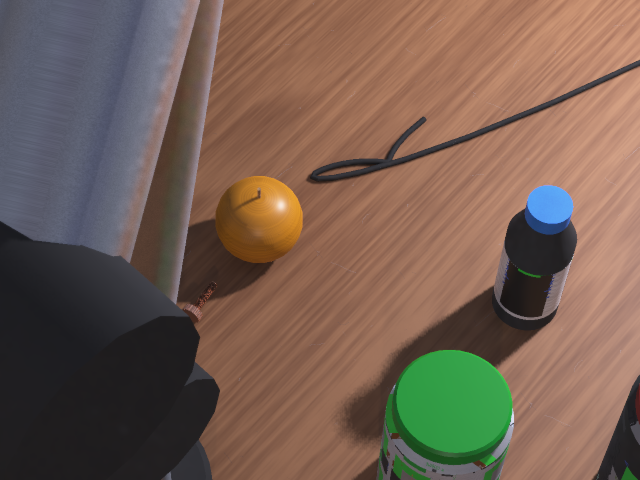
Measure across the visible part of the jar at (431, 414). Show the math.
Actual size: about 7.9 cm
Endpoints: (385, 414), (513, 414)
Size in the image = 513 - 385 = 128 px
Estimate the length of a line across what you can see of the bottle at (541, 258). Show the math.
Actual size: about 4.6 cm
Endpoints: (502, 249), (569, 265)
Size in the image = sqrt((569 - 502)^2 + (265 - 249)^2) = 69 px
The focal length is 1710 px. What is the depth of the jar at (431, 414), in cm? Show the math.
Distance from the camera = focal length * actual size / size in the image = 1710 * 7.9 / 128 = 105.5 cm
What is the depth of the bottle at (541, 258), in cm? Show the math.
Distance from the camera = focal length * actual size / size in the image = 1710 * 4.6 / 69 = 114.0 cm
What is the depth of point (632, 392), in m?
1.039
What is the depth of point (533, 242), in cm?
112.6
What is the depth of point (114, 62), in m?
0.613
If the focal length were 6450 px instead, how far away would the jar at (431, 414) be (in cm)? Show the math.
Distance from the camera = focal length * actual size / size in the image = 6450 * 7.9 / 128 = 398.1 cm
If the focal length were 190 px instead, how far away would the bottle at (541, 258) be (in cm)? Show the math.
Distance from the camera = focal length * actual size / size in the image = 190 * 4.6 / 69 = 12.7 cm
